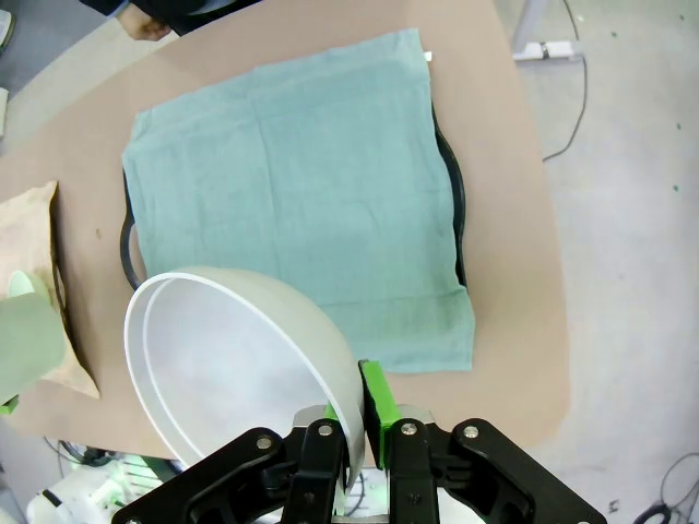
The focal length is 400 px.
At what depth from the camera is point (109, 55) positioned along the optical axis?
1.512m

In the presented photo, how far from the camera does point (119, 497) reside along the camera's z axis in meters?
0.723

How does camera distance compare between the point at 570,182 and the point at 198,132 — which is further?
the point at 570,182

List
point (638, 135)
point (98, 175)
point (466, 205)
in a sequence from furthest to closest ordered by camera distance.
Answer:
point (638, 135)
point (98, 175)
point (466, 205)

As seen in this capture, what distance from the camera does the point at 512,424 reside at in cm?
40.2

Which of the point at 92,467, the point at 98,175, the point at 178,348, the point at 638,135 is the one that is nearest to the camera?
the point at 178,348

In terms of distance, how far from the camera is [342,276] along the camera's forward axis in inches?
16.61

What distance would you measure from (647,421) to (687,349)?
1.048 ft

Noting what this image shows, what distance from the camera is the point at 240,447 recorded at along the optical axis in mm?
96

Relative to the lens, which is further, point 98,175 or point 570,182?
point 570,182

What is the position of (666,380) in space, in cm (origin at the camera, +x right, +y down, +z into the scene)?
(118.3, 41.4, 113.1)

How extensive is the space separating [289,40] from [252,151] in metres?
0.142

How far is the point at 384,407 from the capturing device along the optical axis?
4.61 inches

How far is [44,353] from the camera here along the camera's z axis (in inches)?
17.85

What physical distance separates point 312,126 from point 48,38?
255.4cm

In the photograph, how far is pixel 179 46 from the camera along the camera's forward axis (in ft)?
1.448

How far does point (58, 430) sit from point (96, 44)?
195.2cm

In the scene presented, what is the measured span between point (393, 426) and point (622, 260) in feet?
4.498

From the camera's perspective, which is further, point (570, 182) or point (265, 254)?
point (570, 182)

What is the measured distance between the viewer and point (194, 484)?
81 mm

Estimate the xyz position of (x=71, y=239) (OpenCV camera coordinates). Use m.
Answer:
(-0.449, -0.050, 0.517)

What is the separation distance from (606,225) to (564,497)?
52.99 inches

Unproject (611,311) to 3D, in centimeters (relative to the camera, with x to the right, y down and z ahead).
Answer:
(88.3, 13.9, 116.6)
